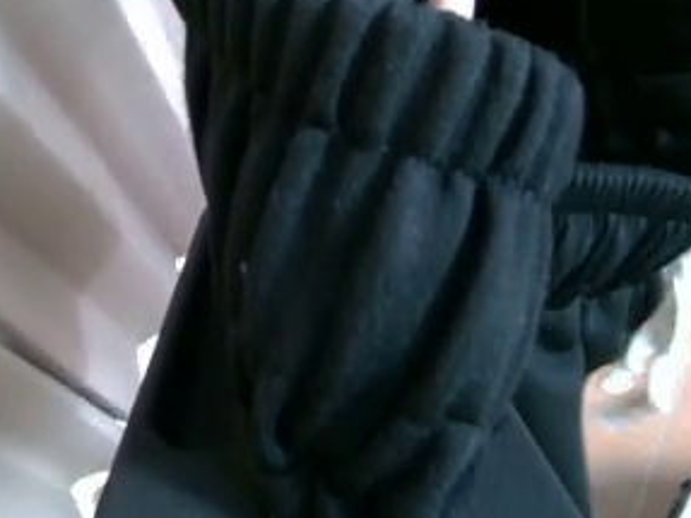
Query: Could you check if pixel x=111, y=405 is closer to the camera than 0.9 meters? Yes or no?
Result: no
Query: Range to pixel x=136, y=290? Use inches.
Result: 48.3 inches
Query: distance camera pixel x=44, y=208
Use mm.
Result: 944 millimeters
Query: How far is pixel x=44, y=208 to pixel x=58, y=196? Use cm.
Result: 2.7 centimeters
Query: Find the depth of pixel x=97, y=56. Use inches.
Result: 36.0 inches
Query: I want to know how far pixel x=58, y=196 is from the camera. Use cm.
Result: 96.3 centimeters
